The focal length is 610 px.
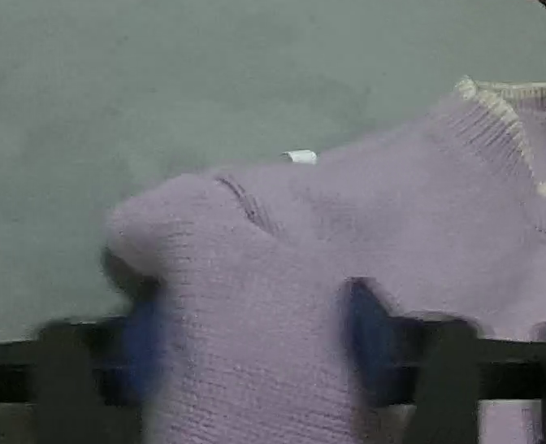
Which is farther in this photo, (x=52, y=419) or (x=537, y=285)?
(x=537, y=285)

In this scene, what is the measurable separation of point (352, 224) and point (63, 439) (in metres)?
0.115

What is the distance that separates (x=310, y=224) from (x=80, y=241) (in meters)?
0.063

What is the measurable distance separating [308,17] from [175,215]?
0.602 ft

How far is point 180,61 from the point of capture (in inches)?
9.06

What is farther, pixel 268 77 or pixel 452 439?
pixel 268 77

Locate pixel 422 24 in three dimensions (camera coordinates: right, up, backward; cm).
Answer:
(9.0, 11.6, -34.1)

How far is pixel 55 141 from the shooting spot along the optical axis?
0.181m

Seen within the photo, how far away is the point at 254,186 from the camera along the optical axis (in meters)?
0.159

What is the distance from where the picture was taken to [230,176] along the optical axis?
15.9 centimetres

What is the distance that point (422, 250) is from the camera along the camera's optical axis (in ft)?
0.588

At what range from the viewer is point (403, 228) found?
18.0 centimetres

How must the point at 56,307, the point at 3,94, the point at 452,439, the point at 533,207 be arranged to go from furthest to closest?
the point at 533,207, the point at 3,94, the point at 56,307, the point at 452,439

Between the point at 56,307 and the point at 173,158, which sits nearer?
the point at 56,307

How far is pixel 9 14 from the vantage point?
8.28 inches

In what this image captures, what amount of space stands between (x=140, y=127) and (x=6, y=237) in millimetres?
65

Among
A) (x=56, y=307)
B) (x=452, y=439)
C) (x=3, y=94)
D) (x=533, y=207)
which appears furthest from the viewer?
(x=533, y=207)

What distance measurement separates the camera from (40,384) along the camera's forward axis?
8.2 cm

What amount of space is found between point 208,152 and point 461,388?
14.0 centimetres

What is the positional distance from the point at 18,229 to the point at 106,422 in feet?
0.326

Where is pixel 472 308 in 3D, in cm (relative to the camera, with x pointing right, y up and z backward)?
(6.2, -2.8, -18.2)

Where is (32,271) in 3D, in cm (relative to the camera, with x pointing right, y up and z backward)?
(-6.3, -1.4, -15.1)

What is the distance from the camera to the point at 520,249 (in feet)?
0.693
